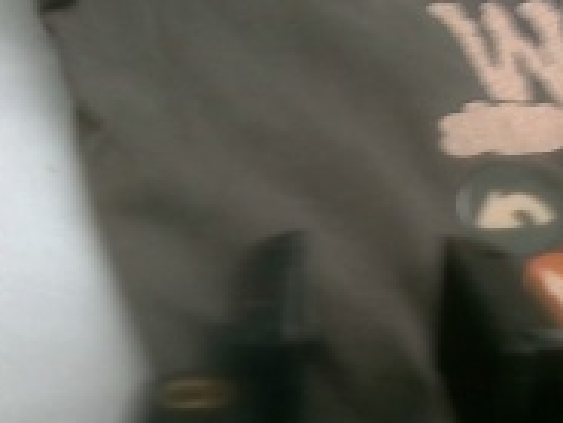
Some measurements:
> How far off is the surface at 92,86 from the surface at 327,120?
~4.1 centimeters
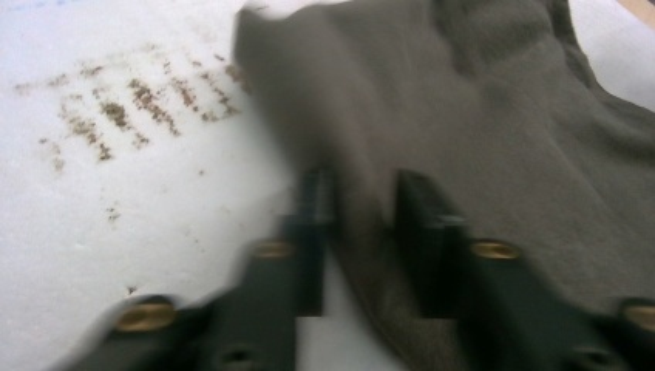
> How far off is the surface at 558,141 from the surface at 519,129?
~2.3 centimeters
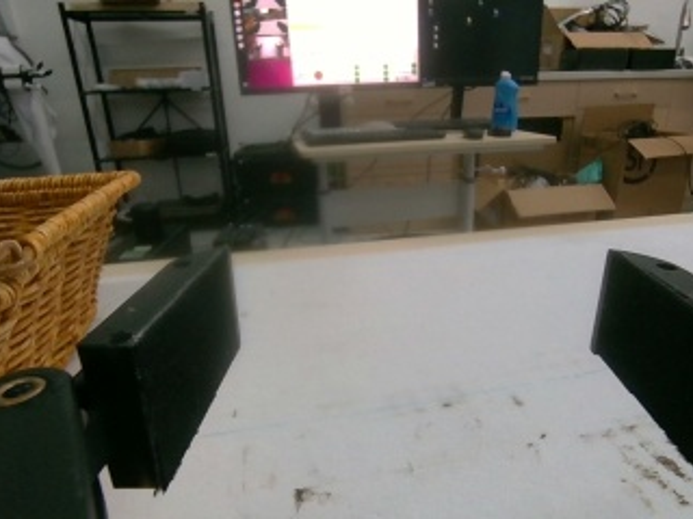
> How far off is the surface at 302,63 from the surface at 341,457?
~152.4 centimeters
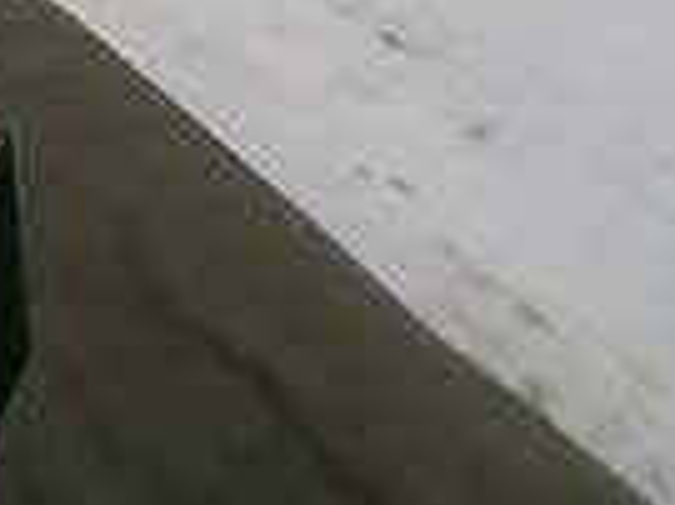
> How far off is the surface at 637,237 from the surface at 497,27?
~6.2 centimeters
